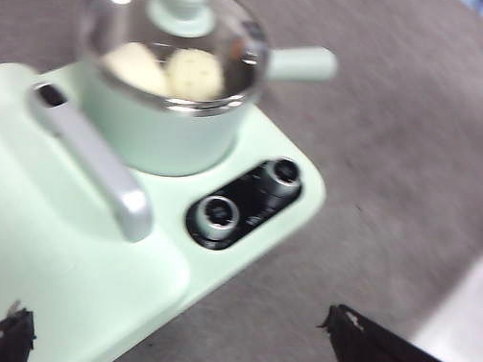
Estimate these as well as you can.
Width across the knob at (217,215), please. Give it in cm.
3.8 centimeters
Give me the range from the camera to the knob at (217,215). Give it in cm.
36.0 centimeters
